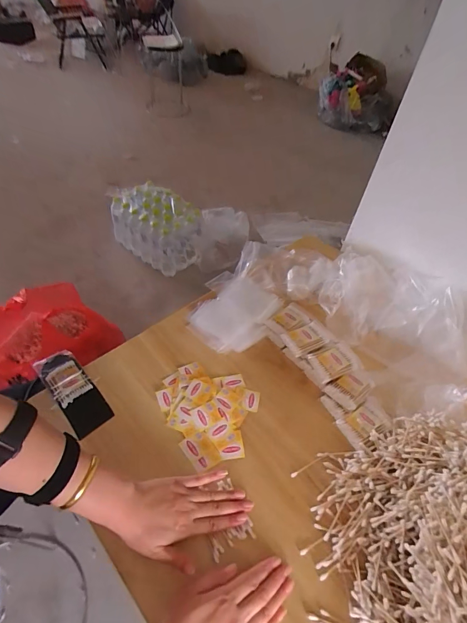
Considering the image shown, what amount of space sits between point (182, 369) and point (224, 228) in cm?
103.9

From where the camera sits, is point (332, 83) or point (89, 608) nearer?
point (89, 608)

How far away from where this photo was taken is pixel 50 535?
2.830 feet

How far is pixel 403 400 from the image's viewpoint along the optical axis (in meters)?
0.591

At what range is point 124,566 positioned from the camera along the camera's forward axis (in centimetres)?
43.6

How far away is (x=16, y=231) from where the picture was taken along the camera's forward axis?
1551 millimetres

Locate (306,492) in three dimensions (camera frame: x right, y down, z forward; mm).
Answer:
(109, 269, 509)

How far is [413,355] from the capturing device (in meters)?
0.661

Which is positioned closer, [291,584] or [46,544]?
[291,584]

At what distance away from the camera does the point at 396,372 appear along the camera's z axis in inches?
25.50

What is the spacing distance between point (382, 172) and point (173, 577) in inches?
32.74

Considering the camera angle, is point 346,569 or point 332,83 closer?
point 346,569

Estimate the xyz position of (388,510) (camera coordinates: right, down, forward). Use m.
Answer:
(0.208, 0.267, 0.460)

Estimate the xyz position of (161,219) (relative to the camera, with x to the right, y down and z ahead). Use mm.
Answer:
(-289, -369, 1377)

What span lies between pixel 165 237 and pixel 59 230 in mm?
626

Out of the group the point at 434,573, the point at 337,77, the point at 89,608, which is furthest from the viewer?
the point at 337,77

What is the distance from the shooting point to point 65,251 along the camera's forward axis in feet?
5.105

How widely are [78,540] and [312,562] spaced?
69.1cm

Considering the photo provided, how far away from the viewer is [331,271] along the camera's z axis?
29.75 inches

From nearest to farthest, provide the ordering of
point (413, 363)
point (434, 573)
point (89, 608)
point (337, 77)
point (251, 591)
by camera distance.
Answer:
point (434, 573) < point (251, 591) < point (413, 363) < point (89, 608) < point (337, 77)

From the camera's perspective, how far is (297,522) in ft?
1.595

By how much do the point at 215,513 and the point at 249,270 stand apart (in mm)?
471

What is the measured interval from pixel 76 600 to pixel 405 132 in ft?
4.170
